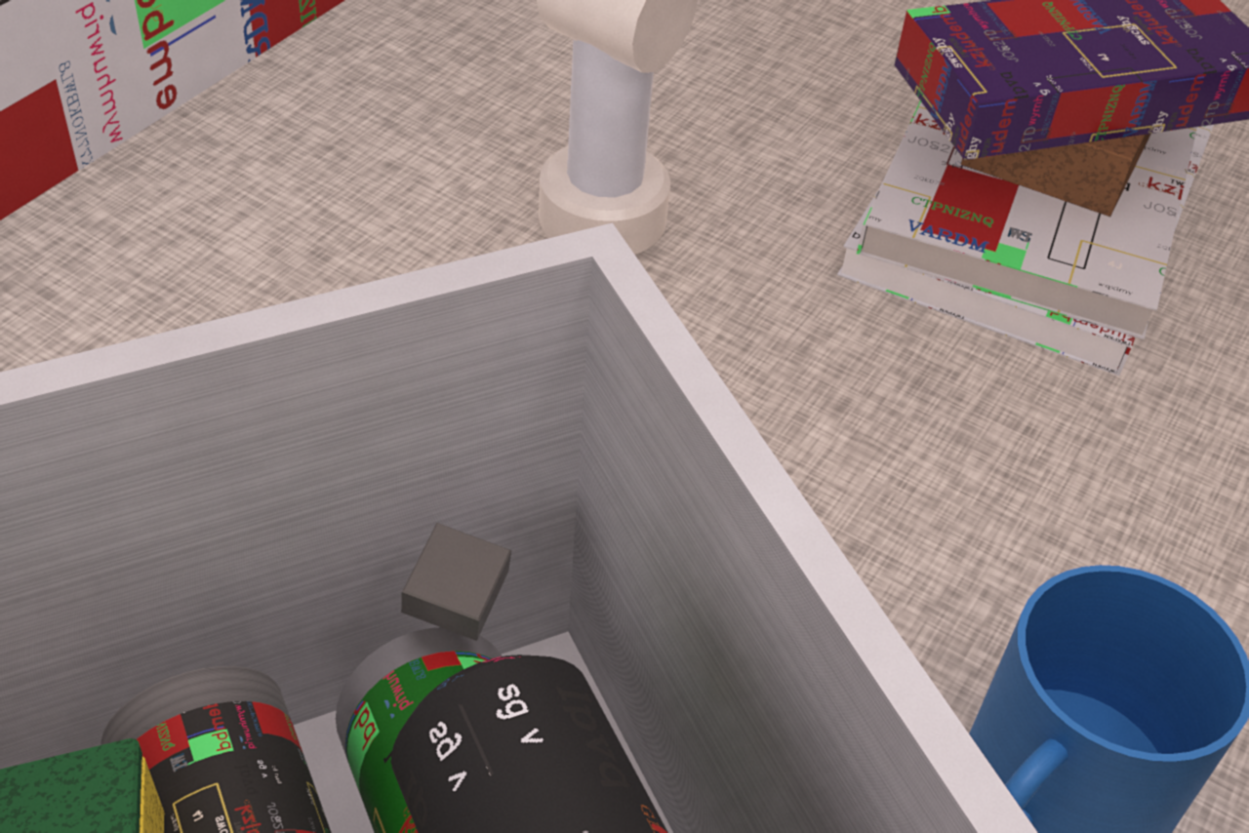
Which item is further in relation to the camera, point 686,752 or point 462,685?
point 686,752

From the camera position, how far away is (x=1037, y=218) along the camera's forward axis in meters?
0.824

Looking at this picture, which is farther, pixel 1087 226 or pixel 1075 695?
pixel 1087 226

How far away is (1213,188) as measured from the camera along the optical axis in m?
0.927

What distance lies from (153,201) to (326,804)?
1.330 ft

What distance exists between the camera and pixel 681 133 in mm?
931

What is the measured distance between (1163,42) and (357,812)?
580 millimetres

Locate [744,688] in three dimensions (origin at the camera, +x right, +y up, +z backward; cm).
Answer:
(3.9, -8.8, -48.4)

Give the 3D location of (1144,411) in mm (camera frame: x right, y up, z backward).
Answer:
(273, 3, -787)

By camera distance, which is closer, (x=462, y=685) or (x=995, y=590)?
(x=462, y=685)

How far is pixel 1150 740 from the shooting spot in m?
0.641

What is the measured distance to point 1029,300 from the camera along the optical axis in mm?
806

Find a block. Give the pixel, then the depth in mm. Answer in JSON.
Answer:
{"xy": [456, 581], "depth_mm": 531}

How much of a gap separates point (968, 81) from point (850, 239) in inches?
4.30

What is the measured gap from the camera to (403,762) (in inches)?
16.20

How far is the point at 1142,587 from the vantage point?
599 mm

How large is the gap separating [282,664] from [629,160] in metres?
0.353

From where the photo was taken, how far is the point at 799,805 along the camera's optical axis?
18.39 inches
